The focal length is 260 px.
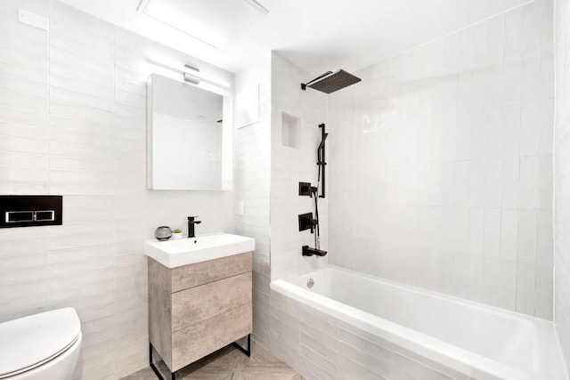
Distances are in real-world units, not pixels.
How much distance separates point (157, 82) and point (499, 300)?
2814 mm

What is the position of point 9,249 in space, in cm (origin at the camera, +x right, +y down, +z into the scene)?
(-151, 33, 141)

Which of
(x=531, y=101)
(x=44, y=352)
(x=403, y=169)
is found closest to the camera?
(x=44, y=352)

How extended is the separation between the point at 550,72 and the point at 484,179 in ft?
2.28

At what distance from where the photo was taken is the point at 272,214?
215 centimetres

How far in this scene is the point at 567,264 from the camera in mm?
1077

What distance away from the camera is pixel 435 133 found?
1.95 m

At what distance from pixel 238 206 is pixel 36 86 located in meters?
1.57

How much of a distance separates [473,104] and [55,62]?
2710 mm

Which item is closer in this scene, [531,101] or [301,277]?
[531,101]

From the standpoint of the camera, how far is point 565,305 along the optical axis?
3.68 ft

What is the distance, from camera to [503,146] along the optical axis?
166cm

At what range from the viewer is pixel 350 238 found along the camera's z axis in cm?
251

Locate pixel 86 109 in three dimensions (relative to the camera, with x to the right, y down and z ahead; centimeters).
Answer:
(-128, -53, 166)

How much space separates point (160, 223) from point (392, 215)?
6.21 feet

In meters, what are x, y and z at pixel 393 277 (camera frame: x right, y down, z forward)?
(0.93, 0.75, 2.21)

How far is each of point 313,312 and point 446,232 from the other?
1.15 metres

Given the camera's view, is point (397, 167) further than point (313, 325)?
Yes

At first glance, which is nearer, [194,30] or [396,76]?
[194,30]

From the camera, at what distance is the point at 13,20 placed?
4.71 feet

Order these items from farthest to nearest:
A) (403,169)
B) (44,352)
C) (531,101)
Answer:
(403,169)
(531,101)
(44,352)

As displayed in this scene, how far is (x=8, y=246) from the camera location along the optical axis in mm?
1405

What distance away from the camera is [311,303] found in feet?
5.78
